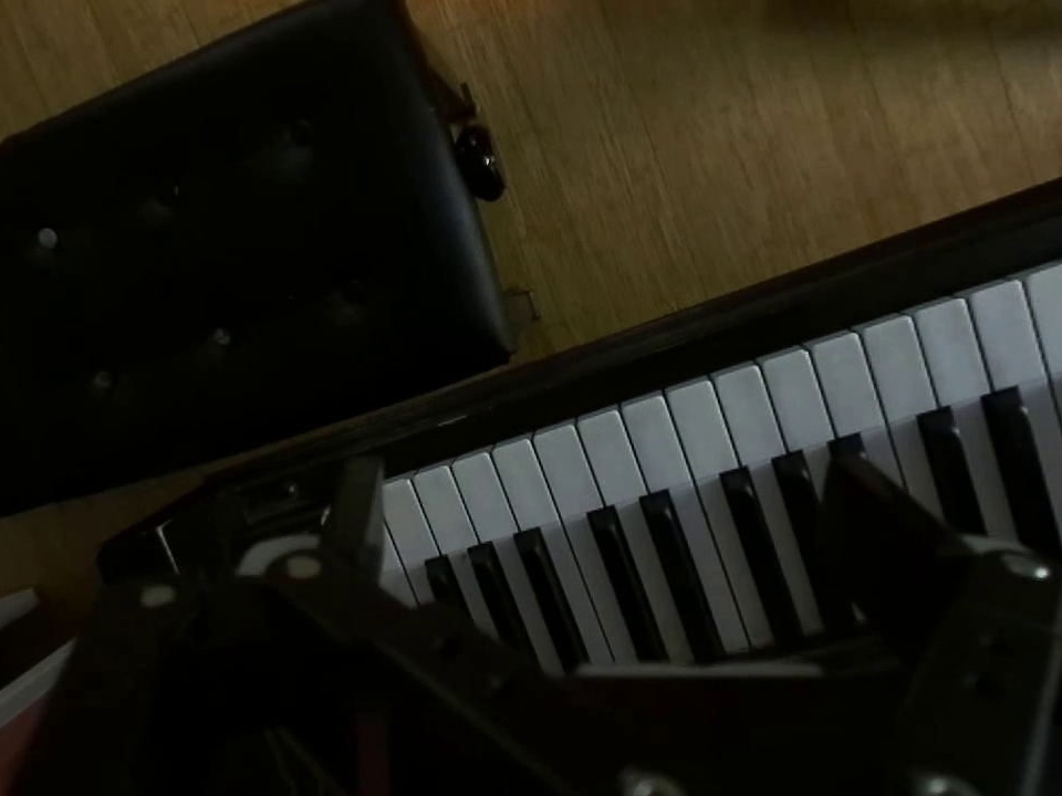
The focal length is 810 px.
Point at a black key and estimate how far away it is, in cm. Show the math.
Position in the image: (774, 595)
Opposite edges: (731, 470), (792, 646)
Size in pixels = √((792 - 731)² + (646 - 470)²) = 186 px
Physical size ≈ 10.0 cm
Distance = focal length × physical size / size in pixels = 810 × 10.0 / 186 = 43.5 cm
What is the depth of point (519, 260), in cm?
115.9
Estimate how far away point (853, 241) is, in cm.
107.0
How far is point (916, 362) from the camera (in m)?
0.38
